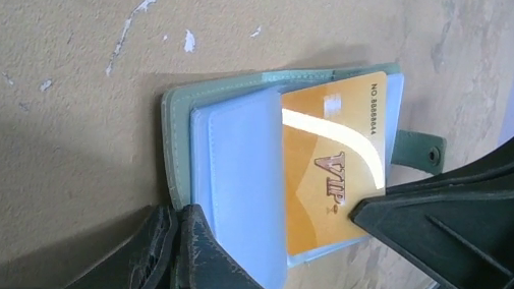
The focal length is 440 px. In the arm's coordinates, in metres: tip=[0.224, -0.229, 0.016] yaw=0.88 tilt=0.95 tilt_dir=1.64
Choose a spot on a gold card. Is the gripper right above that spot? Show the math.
Gold card: at (332, 111)
Going straight down, the gripper lands at: (159, 206)
Offset right in the picture ~ 0.081 m
Offset up in the picture ~ 0.028 m
Picture right, in the arm's axes = (cos(yaw), sin(yaw)) = (cos(0.88), sin(0.88)) = (0.637, 0.771)
Picture up, in the arm's axes = (-sin(yaw), cos(yaw)) = (-0.771, 0.637)
Move = offset right * picture right + offset up * picture up = 0.081 * (0.637, 0.771) + 0.028 * (-0.771, 0.637) = (0.030, 0.080) m
New position = tip + move = (0.224, -0.229) + (0.030, 0.080) = (0.254, -0.149) m
Distance to move = sqrt(0.030**2 + 0.080**2) = 0.085 m
Lined up (within 0.02 m)? 0.085 >= 0.02, so no
